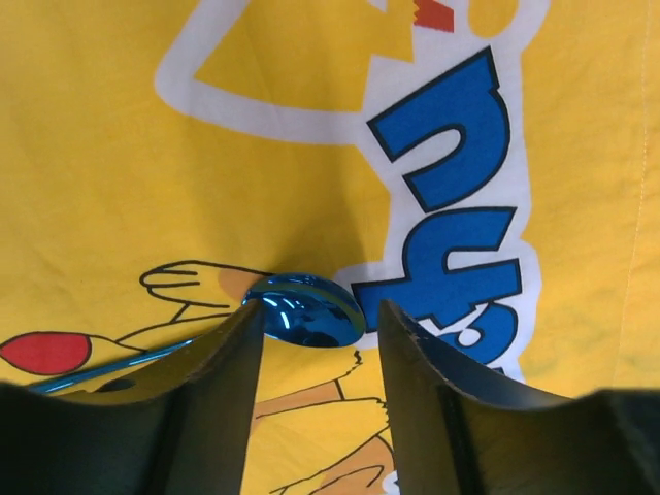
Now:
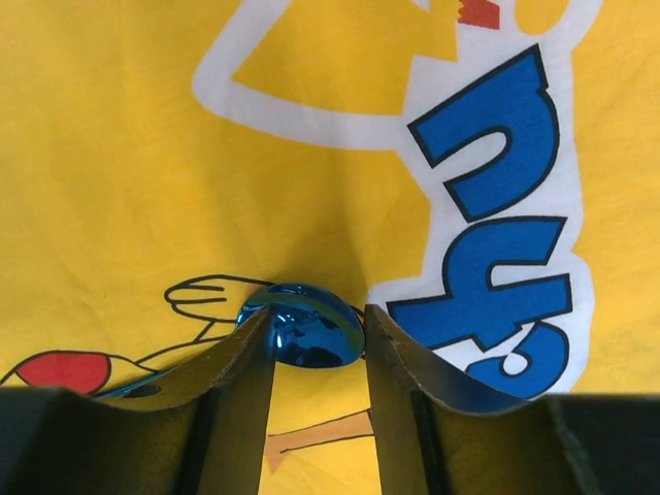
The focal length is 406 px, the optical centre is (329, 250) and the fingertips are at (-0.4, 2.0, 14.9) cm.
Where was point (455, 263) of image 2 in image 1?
[414, 249]
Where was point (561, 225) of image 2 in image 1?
[511, 214]
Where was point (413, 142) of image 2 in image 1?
[372, 138]
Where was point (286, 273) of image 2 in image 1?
[256, 259]
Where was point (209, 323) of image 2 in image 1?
[184, 305]
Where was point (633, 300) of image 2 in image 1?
[575, 280]
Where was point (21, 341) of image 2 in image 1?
[2, 324]
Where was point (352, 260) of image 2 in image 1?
[317, 246]
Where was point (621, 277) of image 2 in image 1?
[564, 261]
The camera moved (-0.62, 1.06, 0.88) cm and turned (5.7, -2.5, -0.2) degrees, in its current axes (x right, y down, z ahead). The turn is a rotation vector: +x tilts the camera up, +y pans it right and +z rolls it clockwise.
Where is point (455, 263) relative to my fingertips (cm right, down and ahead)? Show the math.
Same point in image 1: (414, 249)
Lens distortion: small
Corrected for the turn = (414, 249) rotated by (-5.7, 2.5, 0.2) degrees = (433, 290)
Parallax in y = 290 - 263 = 27 px
Pixels from centre = 290 - 250 = 40 px
Depth = (focal length * move down - pixels from centre * move ahead) / parallax = (406 * 1.06 - 40 * 0.88) / 27 = (430.36 - 35.2) / 27 = 395.16 / 27 = 14.6 cm
Right of the camera = (x - centre x) * depth / focal length = (455 - 329) * 14.6 / 406 = 4.5 cm
Down from the camera = (y - centre y) * depth / focal length = (263 - 250) * 14.6 / 406 = 0.5 cm
From the fingertips = (right, down, depth) - fingertips = (4.5, 0.5, 14.6) - (-0.4, 2.0, 14.9) = (4.9, -1.5, -0.3) cm
Between the fingers? maybe
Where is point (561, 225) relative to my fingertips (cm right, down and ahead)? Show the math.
Same point in image 1: (511, 214)
Lens distortion: small
Corrected for the turn = (511, 214) rotated by (-5.7, 2.5, 0.2) degrees = (532, 255)
Parallax in y = 255 - 225 = 30 px
Pixels from centre = 255 - 250 = 5 px
Depth = (focal length * move down - pixels from centre * move ahead) / parallax = (406 * 1.06 - 5 * 0.88) / 30 = (430.36 - 4.4) / 30 = 425.96 / 30 = 14.2 cm
Right of the camera = (x - centre x) * depth / focal length = (561 - 329) * 14.2 / 406 = 8.1 cm
Down from the camera = (y - centre y) * depth / focal length = (225 - 250) * 14.2 / 406 = -0.9 cm
From the fingertips = (right, down, depth) - fingertips = (8.1, -0.9, 14.2) - (-0.4, 2.0, 14.9) = (8.5, -2.9, -0.7) cm
Between the fingers? no
